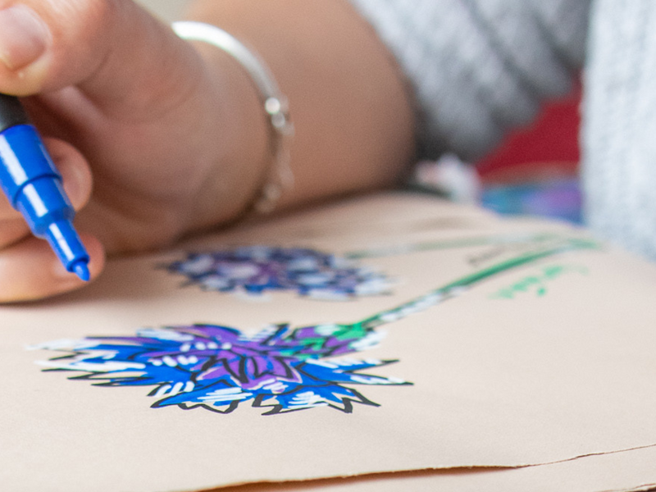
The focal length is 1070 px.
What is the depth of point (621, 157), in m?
0.28
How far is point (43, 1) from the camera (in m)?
0.18
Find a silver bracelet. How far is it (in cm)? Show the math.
Location: (270, 107)
Opposite edges: (216, 26), (289, 186)
Size in the image = sqrt((289 - 216)^2 + (186 - 26)^2) = 176 px
Physical size: about 4.6 cm
Distance from the camera = focal length * physical size / size in the image = 1070 * 4.6 / 176 = 28.0 cm
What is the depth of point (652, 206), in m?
0.27
